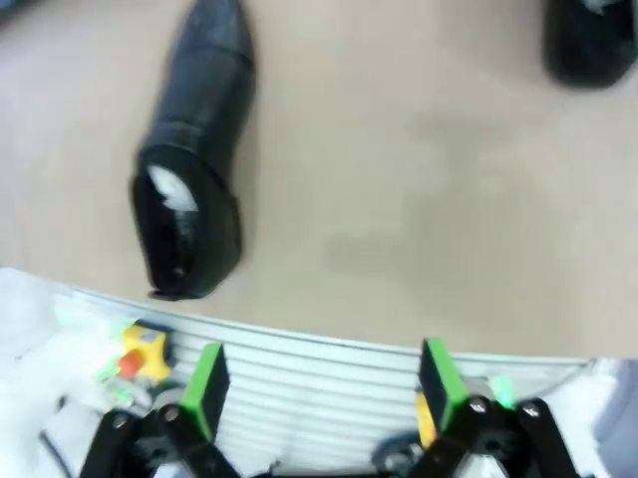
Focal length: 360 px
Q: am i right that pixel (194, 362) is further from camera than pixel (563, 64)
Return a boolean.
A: true
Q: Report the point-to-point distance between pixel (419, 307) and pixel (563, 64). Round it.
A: ~10in
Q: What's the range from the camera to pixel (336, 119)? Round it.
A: ~11in
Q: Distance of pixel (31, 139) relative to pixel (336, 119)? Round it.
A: ~16in
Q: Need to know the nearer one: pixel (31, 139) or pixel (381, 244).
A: pixel (381, 244)
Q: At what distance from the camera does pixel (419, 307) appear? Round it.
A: ~13in
